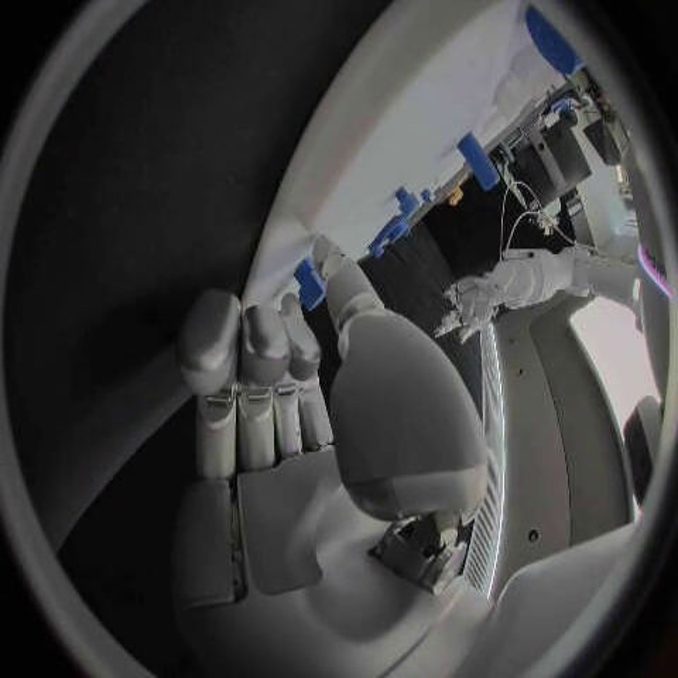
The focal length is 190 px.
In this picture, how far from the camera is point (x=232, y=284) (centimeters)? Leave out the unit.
10.0
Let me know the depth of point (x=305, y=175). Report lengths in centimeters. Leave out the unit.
6.0
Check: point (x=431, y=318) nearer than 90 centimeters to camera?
no
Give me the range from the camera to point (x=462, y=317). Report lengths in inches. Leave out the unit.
15.9
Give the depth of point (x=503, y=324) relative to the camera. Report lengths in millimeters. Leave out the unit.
2176
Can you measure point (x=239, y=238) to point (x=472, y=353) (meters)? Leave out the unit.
2.466
